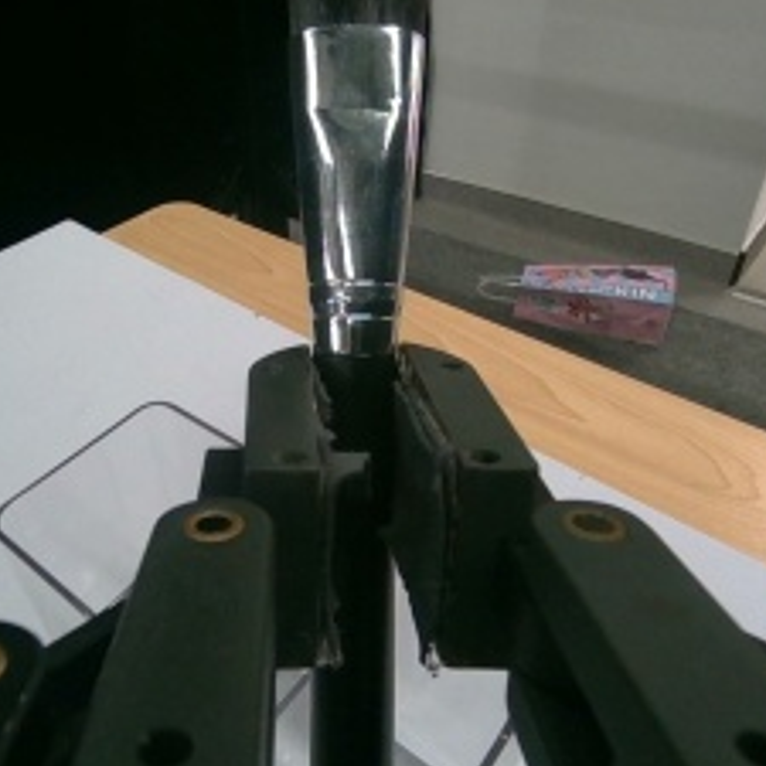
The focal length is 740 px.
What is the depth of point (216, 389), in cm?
38.3
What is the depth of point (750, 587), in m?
0.27
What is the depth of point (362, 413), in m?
0.10
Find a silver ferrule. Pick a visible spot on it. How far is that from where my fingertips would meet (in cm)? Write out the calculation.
Where the fingertips would meet: pixel (342, 433), depth ≈ 11.2 cm
Silver ferrule: pixel (359, 62), depth ≈ 8.8 cm
Forward = object depth − fingertip depth = 8.8 − 11.2 = -2.4 cm
Right of the fingertips ≈ 0.0 cm
Down from the fingertips ≈ -4.6 cm
Distance = √(forward² + right² + down²) = √((-2.4)² + 0.0² + (-4.6)²) = 5.2 cm
